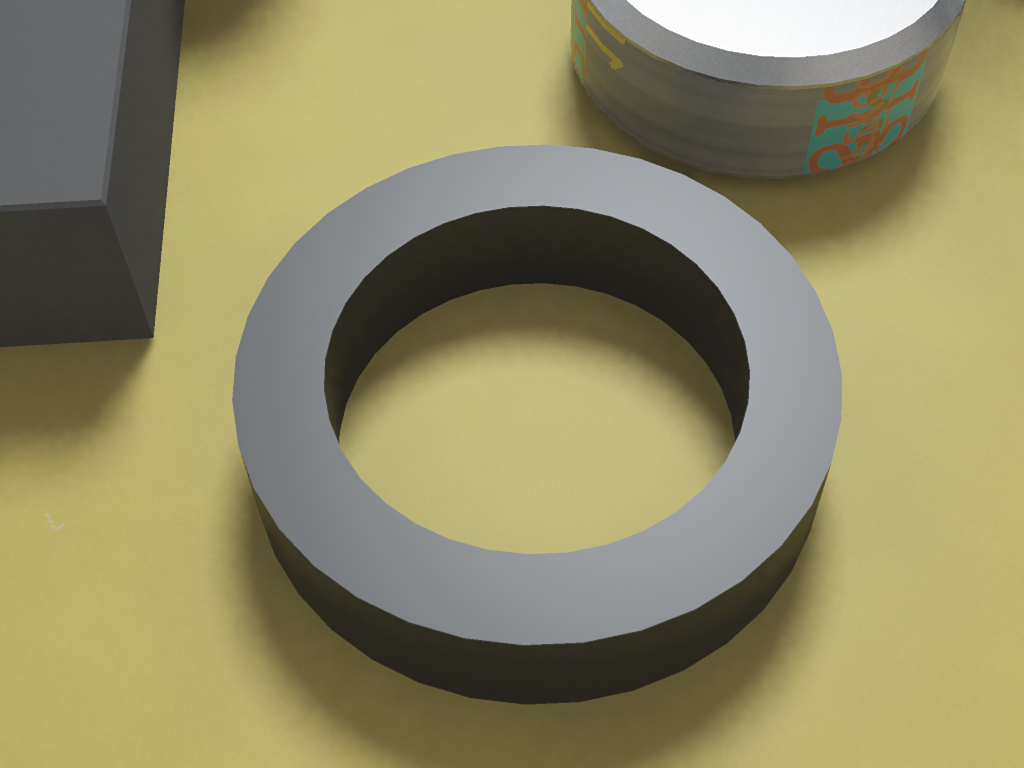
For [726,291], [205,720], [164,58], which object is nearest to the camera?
[205,720]

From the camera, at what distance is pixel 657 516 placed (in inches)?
10.76

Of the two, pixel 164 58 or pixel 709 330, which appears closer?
pixel 709 330

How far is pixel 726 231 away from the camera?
0.281m

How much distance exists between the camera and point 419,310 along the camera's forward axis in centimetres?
29.9

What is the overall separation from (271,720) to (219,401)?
6.8 cm

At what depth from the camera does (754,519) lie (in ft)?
0.805

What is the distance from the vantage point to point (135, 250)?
28.6 centimetres

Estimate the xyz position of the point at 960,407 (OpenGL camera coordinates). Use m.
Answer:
(0.087, -0.005, -0.286)

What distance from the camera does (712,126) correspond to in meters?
0.306

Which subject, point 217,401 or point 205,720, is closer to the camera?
point 205,720

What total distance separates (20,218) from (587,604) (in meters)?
0.124

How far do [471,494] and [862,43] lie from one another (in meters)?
0.119

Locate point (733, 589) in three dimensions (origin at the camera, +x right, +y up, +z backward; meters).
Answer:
(0.036, -0.033, -0.240)

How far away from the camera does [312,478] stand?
251 millimetres

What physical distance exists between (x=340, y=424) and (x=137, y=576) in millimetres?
47

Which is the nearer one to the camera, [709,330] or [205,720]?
[205,720]

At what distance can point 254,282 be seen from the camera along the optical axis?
0.307 metres

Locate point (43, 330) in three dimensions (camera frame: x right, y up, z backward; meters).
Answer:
(-0.093, 0.011, -0.293)

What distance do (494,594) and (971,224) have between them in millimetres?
142

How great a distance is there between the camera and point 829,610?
26.2cm

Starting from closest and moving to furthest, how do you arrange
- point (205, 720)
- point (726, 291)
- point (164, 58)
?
point (205, 720) < point (726, 291) < point (164, 58)
